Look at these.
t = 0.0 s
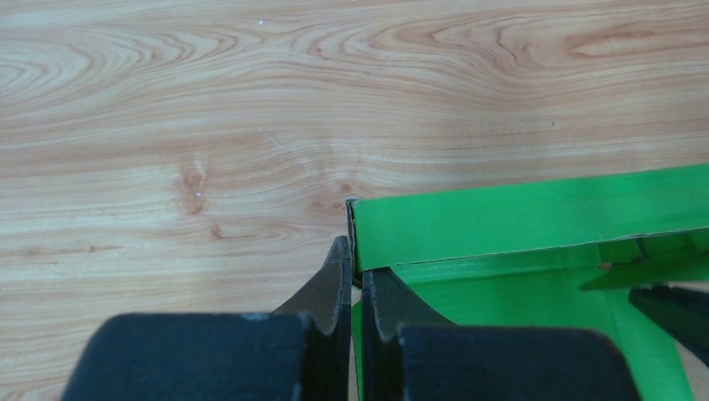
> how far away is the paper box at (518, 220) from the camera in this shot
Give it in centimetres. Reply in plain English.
In this image, the depth of the paper box at (518, 220) is roughly 10.7 cm.
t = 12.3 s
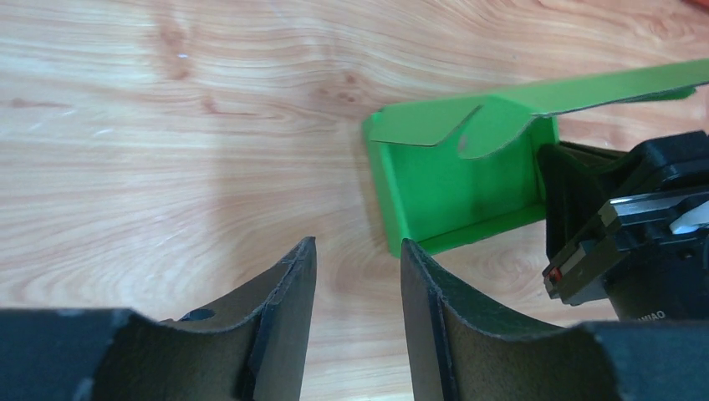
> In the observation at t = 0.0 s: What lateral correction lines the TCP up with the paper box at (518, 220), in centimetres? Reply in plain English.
The TCP must translate sideways to align with the paper box at (518, 220), by 4.8 cm right.
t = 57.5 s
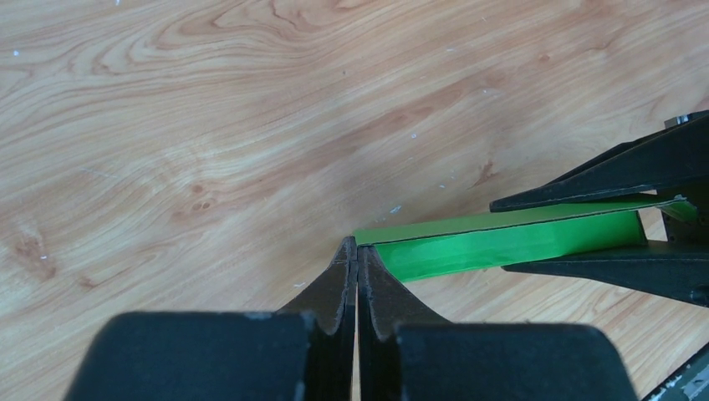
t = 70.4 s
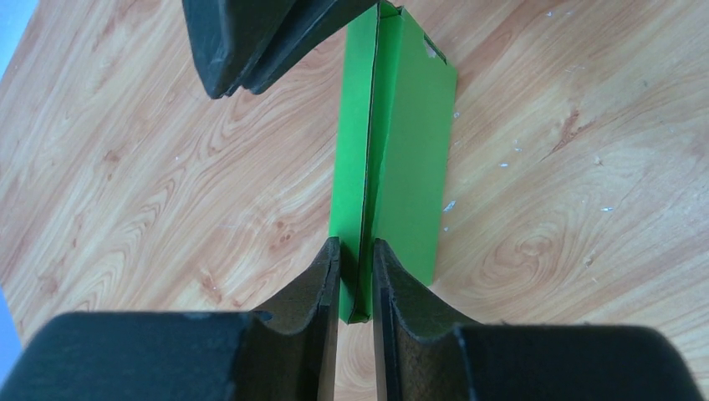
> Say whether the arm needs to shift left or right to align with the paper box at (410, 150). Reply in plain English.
To bring the tool in line with the paper box at (410, 150), nudge it right.
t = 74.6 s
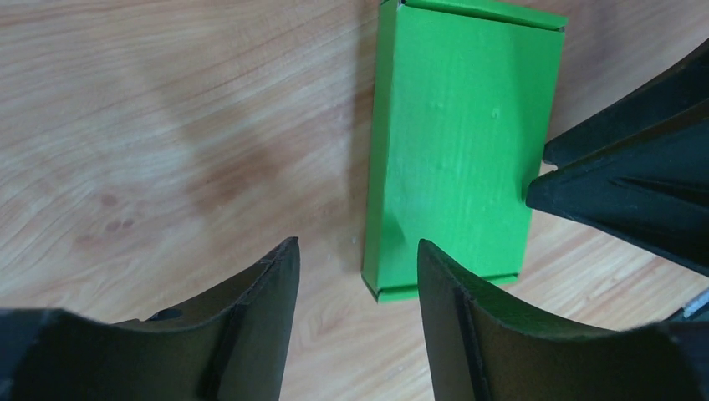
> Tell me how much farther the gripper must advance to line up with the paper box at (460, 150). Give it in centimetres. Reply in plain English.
In the gripper's forward direction, the gap from the tips to the paper box at (460, 150) measures 3.7 cm.
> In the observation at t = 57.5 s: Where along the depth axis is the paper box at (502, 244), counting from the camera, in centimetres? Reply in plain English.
The paper box at (502, 244) appears at a camera distance of 15.6 cm.
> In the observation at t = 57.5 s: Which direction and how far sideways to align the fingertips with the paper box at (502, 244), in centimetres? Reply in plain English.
Measured sideways from the fingers, the position of the paper box at (502, 244) is 6.2 cm right.
